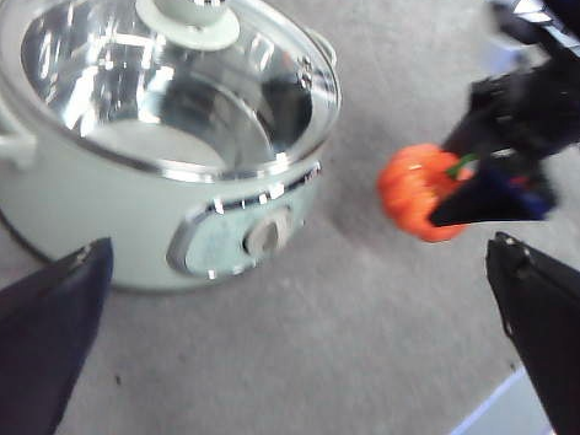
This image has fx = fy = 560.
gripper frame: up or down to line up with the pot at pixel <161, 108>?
down
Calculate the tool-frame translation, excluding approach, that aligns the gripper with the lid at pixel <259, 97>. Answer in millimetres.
left by 37 millimetres and down by 64 millimetres
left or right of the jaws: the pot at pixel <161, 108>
left
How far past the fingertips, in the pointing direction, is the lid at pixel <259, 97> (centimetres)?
35.6 centimetres
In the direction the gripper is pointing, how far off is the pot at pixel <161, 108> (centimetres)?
37.5 centimetres
